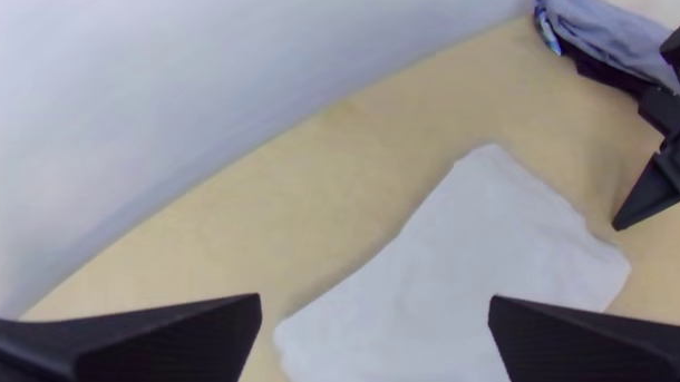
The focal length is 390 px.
The camera's distance to the surface at (477, 116) comes out to 435 millimeters.
Measured from the camera, the farther of the surface at (498, 156) and the surface at (445, 281) is the surface at (498, 156).
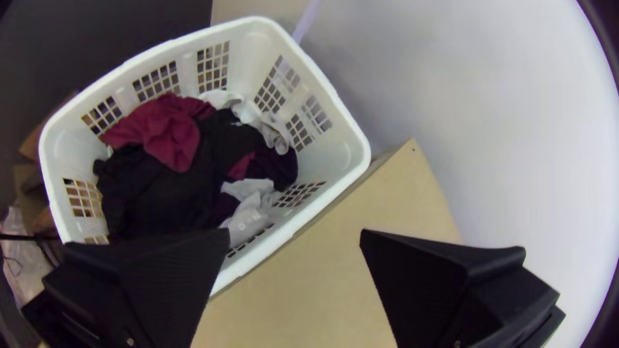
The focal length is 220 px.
The camera's distance to the surface at (209, 322) comes out to 252 millimeters.
Measured from the camera, the farther of the surface at (295, 33) and the surface at (327, 84) is the surface at (295, 33).
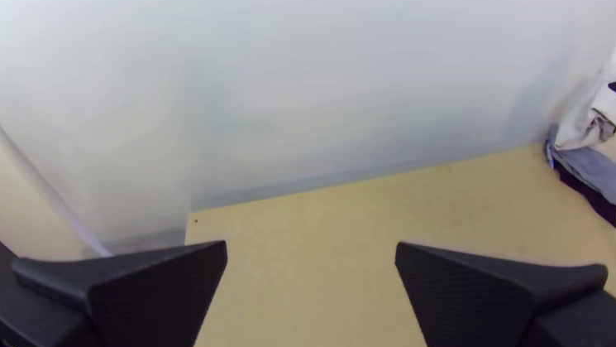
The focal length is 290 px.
The camera's distance to the surface at (222, 25) comes out to 412 millimeters.
Measured from the camera, the farther of the surface at (521, 154) and the surface at (107, 150) is the surface at (521, 154).
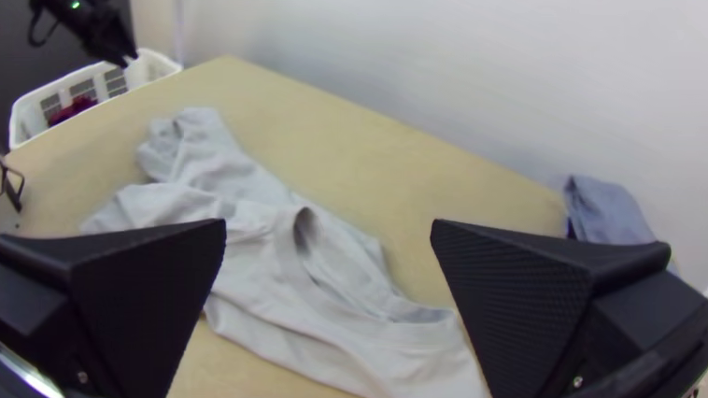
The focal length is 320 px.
The camera's distance to the surface at (200, 49) comes out to 993 millimeters.
Measured from the camera, the farther of the surface at (266, 190) and the surface at (403, 124) is the surface at (403, 124).
